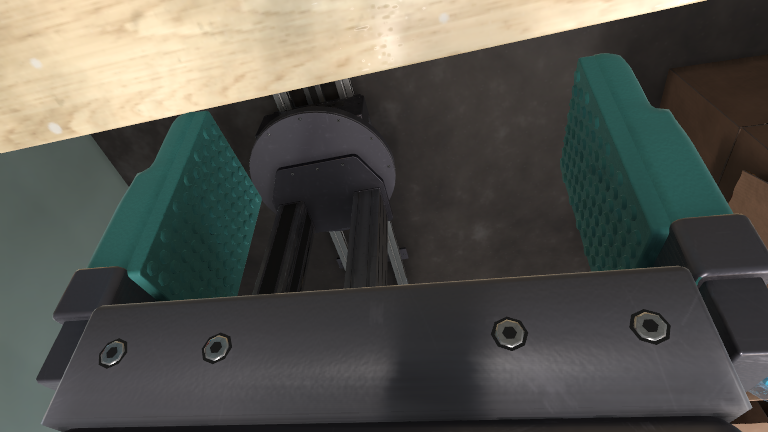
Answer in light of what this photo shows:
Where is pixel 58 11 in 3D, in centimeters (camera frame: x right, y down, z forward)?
(-31.9, -20.0, 44.2)

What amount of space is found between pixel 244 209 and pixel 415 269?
1841 millimetres

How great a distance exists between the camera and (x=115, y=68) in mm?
479

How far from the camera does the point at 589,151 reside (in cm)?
10.3

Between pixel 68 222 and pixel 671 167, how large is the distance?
5.475ft

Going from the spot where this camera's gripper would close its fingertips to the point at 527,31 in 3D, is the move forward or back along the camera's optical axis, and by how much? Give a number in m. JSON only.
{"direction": "forward", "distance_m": 0.319}

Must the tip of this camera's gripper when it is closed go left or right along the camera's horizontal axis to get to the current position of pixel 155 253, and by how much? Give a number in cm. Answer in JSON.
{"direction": "left", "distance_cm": 5.1}

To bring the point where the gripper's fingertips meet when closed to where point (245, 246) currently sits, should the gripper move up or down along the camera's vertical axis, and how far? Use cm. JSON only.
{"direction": "down", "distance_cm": 3.1}

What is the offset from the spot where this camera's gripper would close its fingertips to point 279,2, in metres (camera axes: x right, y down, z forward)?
(-0.103, -0.183, 0.305)

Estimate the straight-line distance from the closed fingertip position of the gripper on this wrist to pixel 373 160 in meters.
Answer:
1.189

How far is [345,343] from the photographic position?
2.56 inches

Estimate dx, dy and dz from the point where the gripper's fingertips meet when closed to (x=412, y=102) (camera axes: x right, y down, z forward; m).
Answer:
(0.089, -0.343, 1.321)

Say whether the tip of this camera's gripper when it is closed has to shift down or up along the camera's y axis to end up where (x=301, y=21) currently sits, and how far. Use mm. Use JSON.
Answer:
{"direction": "up", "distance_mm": 170}

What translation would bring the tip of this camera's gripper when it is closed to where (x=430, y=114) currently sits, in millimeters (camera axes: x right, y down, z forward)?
(149, -310, 1347)

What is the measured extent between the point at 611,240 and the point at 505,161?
1.556 m

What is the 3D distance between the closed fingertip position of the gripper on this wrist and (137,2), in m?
0.431

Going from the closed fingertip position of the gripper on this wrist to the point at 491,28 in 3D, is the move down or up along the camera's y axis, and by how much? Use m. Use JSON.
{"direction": "up", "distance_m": 0.164}

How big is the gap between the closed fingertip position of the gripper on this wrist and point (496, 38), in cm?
37.6

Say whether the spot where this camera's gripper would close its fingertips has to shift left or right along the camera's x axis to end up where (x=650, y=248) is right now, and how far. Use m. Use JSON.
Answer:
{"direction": "right", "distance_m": 0.044}

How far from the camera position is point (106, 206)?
1.560 meters
